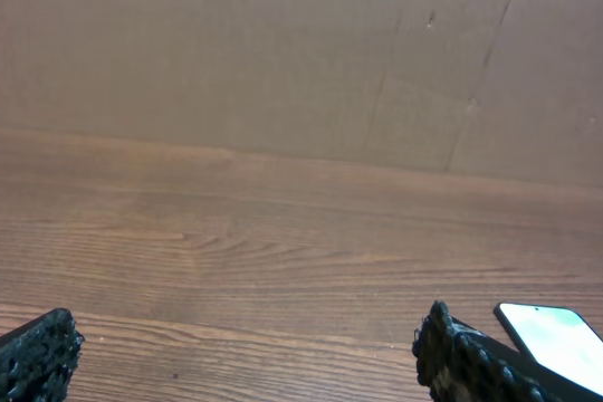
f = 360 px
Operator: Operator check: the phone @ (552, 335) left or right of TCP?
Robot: Easy: right.
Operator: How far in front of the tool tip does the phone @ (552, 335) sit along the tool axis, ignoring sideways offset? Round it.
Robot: 16 centimeters or so.
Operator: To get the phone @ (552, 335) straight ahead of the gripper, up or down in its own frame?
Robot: You'd move down.
